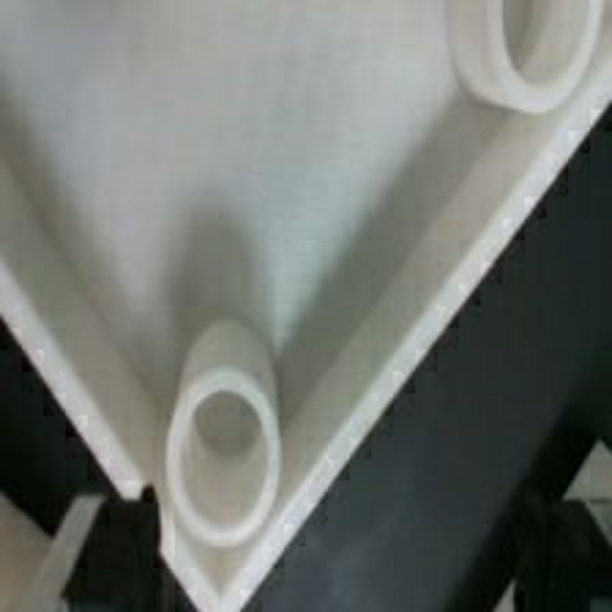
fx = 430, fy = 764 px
Along the camera's viewing axis, the spot at pixel column 471, row 80 is 13 cm out.
Depth comparison of the spot at pixel column 586, row 372 and the spot at pixel column 12, row 334: the farther is the spot at pixel column 586, row 372.
From the spot at pixel column 586, row 372 to the spot at pixel column 96, row 271 it is 18 cm.
The camera is separated from the spot at pixel column 36, row 484 by 15 cm.
From the viewpoint of this photo, the spot at pixel column 91, row 424 is 12 cm away.
The distance from the camera to the spot at pixel column 124, row 411 is 13 cm.
